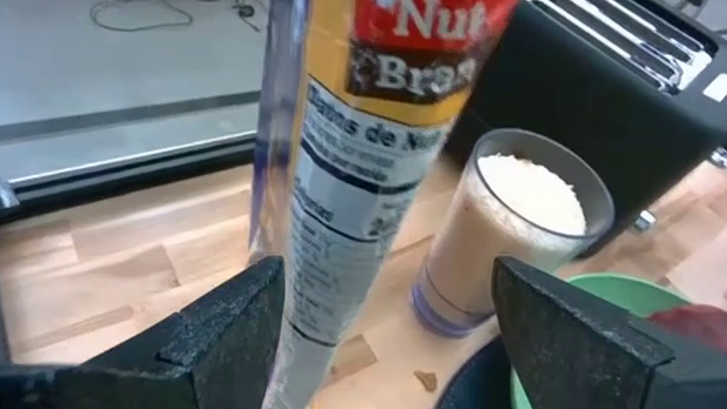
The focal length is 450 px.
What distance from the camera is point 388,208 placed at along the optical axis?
0.093 meters

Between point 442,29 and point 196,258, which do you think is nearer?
point 442,29

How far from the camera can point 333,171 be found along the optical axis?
8.8 cm

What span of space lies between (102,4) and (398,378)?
88.49 inches

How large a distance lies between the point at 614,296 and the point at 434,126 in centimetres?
36.9

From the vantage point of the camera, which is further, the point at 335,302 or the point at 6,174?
the point at 6,174

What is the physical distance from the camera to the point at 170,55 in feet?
5.942

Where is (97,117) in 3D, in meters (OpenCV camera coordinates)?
(-0.921, -0.300, 1.497)

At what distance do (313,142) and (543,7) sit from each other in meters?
0.393

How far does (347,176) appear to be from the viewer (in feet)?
0.287

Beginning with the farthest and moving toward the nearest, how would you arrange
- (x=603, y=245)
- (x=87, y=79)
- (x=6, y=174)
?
(x=87, y=79) → (x=6, y=174) → (x=603, y=245)

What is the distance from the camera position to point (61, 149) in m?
1.378

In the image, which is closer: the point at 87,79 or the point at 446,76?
the point at 446,76

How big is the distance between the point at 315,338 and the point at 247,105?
1711 millimetres

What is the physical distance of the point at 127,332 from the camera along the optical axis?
285mm

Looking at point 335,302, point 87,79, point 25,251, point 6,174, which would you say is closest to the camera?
point 335,302

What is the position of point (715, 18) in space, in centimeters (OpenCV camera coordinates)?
(272.6, -144.3, 349.1)

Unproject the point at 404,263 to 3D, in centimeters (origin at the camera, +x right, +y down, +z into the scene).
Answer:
(3.4, 5.0, 37.8)

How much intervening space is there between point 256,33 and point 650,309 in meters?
2.052

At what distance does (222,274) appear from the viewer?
32.9 centimetres

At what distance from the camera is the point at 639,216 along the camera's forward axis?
423 mm

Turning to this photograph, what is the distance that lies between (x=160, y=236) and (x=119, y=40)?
72.26 inches

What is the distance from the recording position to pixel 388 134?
0.079 metres
